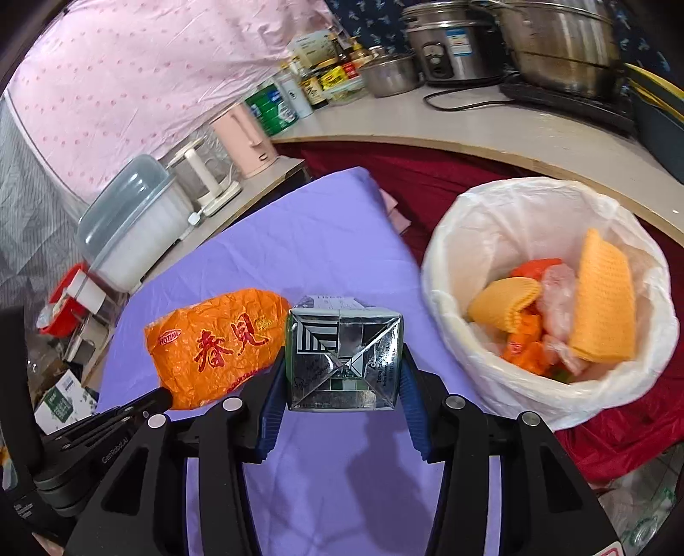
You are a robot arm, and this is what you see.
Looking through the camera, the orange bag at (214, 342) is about 206 millimetres away.
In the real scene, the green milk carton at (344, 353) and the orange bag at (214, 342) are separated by 156 millimetres, point to point.
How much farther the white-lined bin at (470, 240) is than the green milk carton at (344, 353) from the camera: 171 millimetres.
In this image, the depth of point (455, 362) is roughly 189 millimetres.
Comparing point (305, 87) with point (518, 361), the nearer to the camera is point (518, 361).
